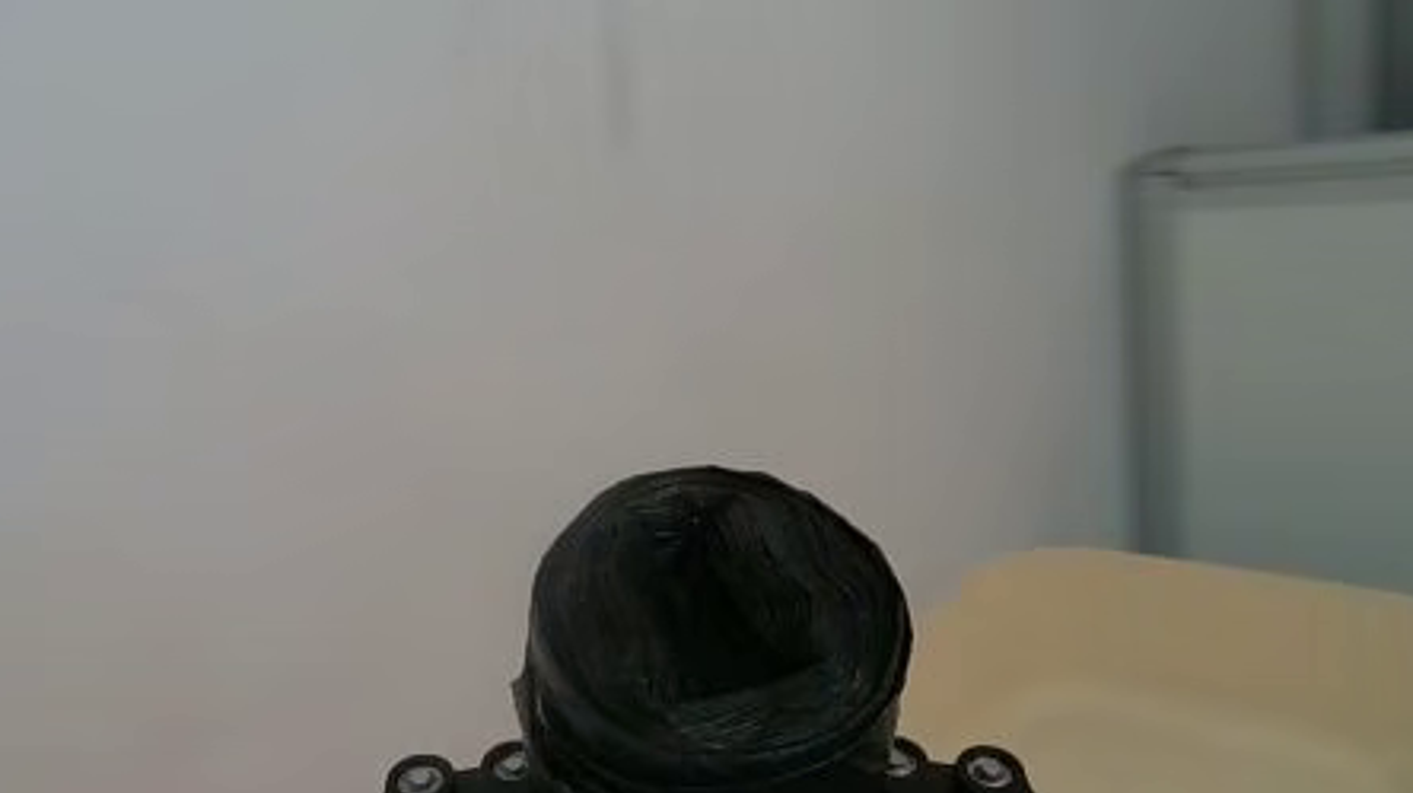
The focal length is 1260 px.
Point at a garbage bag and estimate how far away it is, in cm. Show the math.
Location: (714, 622)
Opposite edges: (522, 670), (893, 730)
Apparent size = √((893 − 522)² + (730 − 670)²) = 376 px
True size ≈ 4.2 cm
Depth = focal length × true size ÷ apparent size = 1260 × 4.2 ÷ 376 = 14.1 cm
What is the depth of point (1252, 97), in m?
0.882
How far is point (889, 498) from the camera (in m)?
0.642
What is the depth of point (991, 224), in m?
0.659
